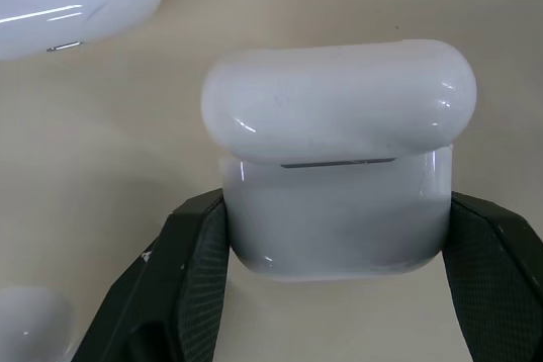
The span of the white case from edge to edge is 4.8 centimetres.
